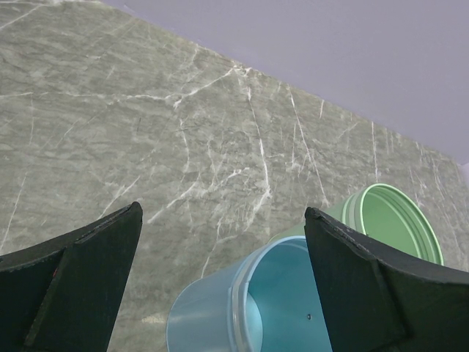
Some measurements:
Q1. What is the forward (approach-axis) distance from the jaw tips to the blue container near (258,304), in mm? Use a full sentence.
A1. For the fingertips to be even with the blue container near (258,304), the arm must advance 11 mm.

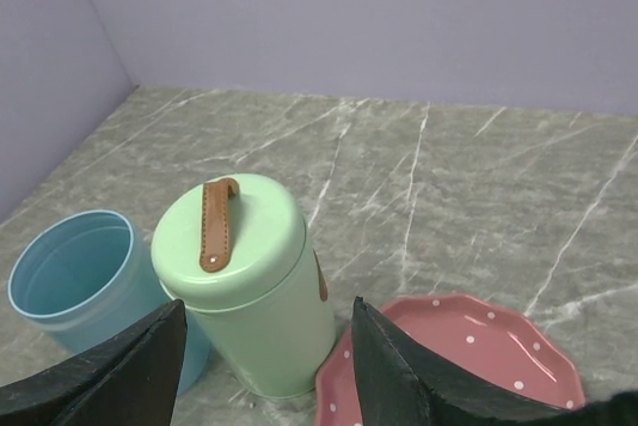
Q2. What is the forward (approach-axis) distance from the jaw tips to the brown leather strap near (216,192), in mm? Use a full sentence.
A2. For the fingertips to be even with the brown leather strap near (216,192), the arm must advance 148 mm.

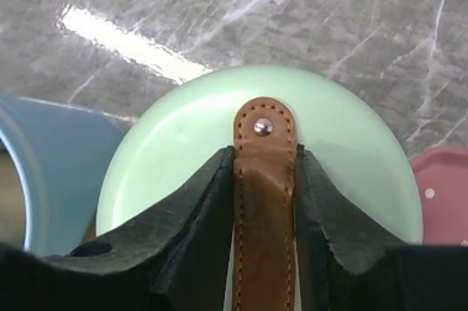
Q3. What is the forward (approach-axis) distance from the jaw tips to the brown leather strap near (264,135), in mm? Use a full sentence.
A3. For the fingertips to be even with the brown leather strap near (264,135), the arm must advance 6 mm.

